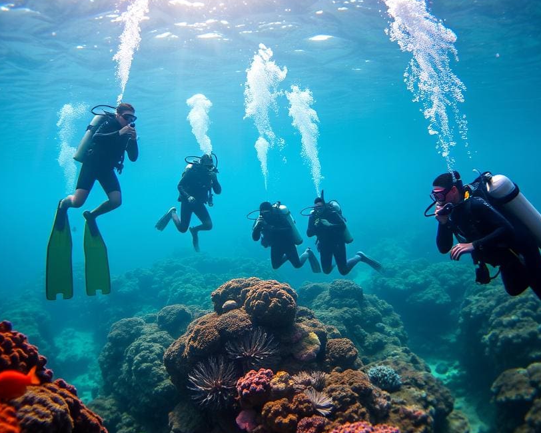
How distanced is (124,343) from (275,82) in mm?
22459

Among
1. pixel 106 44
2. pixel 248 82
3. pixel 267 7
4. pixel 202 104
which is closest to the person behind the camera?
pixel 267 7

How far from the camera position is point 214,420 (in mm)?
5041

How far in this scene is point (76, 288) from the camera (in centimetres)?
2573

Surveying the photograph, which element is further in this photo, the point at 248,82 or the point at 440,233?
the point at 248,82

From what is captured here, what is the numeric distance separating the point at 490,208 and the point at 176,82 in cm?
2515

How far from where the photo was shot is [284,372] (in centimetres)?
465

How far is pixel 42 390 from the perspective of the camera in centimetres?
339

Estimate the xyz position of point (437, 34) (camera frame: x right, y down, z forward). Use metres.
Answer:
(9.97, -10.84, 18.27)

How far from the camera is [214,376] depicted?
16.2 feet

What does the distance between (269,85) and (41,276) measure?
95.9 ft

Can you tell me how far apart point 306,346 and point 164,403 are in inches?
131

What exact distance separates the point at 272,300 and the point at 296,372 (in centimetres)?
117

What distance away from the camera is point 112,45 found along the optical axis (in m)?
18.1

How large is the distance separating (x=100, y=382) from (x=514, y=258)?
1513cm

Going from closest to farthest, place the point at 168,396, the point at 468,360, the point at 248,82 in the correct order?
the point at 168,396 < the point at 468,360 < the point at 248,82

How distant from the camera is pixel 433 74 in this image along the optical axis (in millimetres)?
27661

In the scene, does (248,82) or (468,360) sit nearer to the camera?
(468,360)

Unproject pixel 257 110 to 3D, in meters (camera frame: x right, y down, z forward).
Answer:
(-1.38, -11.59, 34.27)

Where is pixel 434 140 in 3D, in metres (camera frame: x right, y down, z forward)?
(33.09, -15.27, 62.51)

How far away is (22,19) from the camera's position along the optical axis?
1483 centimetres

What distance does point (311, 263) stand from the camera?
40.5 ft

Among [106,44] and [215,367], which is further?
[106,44]
